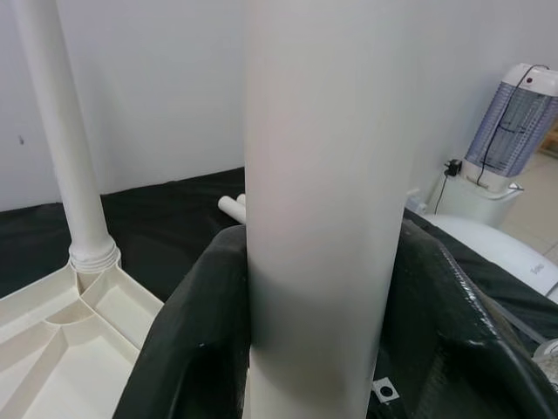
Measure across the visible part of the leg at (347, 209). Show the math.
Physical size ≈ 3.0 cm
Edges: (248, 209), (403, 209)
Size in the image = 403 - 248 = 155 px
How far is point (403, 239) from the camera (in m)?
0.074
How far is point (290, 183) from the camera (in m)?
0.062
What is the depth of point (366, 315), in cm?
7.0
